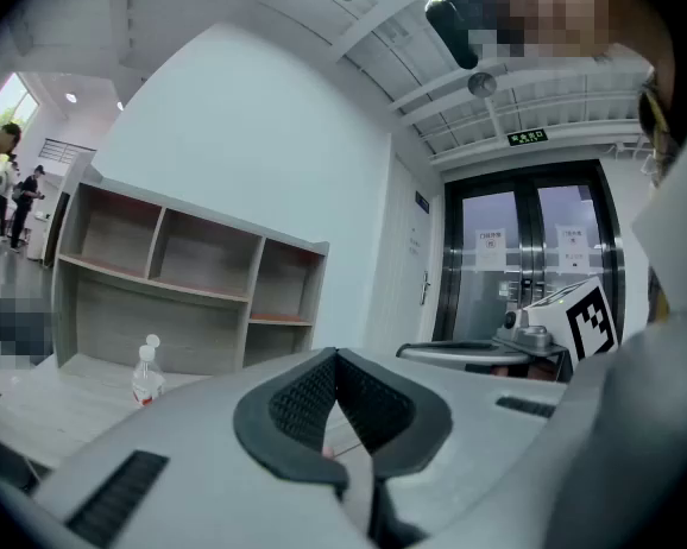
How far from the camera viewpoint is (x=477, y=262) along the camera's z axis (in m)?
1.844

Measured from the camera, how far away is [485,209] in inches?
71.17

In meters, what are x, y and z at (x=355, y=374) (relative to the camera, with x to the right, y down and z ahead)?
(0.006, 0.050, 0.084)

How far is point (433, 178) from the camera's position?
179.9 centimetres

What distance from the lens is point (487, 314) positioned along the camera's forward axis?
170.6 cm

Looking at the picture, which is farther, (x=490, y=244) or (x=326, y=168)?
(x=490, y=244)

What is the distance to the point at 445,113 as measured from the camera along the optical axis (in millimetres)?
1272

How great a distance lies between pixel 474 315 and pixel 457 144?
6.527 ft

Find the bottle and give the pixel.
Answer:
(149, 371)

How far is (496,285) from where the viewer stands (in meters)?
1.680

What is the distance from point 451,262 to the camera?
6.566 feet

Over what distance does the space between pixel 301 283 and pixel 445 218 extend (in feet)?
6.707

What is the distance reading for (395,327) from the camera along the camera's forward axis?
4.450 feet

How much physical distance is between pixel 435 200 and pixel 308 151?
168.1cm

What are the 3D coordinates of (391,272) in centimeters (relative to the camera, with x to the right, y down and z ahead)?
(34.8, -1.1, 127.6)

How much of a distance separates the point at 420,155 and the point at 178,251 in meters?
2.112

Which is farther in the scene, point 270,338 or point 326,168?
point 326,168

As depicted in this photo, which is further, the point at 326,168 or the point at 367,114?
the point at 367,114
